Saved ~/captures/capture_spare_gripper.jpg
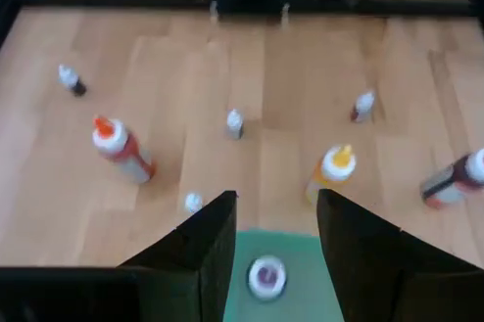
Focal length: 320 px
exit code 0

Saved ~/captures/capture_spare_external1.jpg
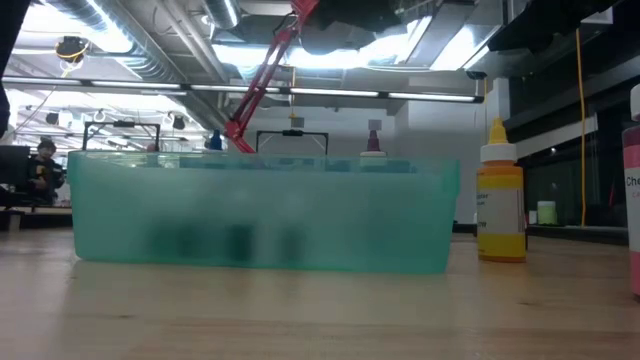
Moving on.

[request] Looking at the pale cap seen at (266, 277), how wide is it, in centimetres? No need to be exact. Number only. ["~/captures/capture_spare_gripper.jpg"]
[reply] 4
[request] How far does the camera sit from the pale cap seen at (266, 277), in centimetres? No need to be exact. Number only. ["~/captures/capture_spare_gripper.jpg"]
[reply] 30
